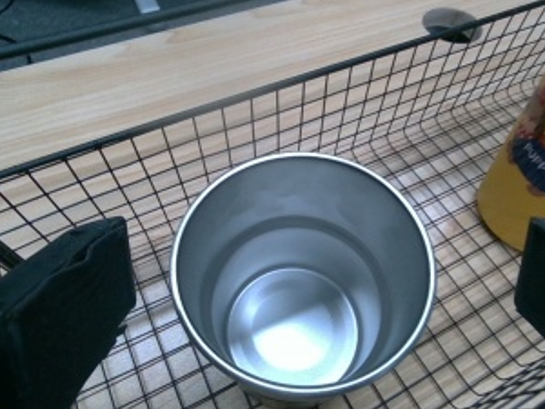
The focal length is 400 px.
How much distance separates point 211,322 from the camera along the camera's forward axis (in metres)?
0.152

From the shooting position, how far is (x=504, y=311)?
193 mm

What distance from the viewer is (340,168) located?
139 mm

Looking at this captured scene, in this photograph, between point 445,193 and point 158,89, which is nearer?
point 445,193

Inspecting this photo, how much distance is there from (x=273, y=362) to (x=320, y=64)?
21.3 cm

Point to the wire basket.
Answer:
(173, 140)

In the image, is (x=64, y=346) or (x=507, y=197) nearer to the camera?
(x=64, y=346)

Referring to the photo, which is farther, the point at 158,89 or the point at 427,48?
the point at 427,48

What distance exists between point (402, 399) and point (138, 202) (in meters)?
0.168

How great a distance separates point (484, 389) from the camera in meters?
0.175

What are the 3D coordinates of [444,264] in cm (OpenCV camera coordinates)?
(9.1, 3.2, 20.5)

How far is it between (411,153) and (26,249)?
8.94 inches

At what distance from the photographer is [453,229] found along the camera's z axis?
8.53 inches

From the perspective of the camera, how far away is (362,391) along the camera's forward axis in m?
0.174

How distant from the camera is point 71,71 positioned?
0.284 m

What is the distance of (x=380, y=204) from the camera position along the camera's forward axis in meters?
0.138

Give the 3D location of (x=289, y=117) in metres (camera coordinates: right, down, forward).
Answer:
(0.012, -0.058, 0.264)

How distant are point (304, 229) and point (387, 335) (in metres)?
0.055
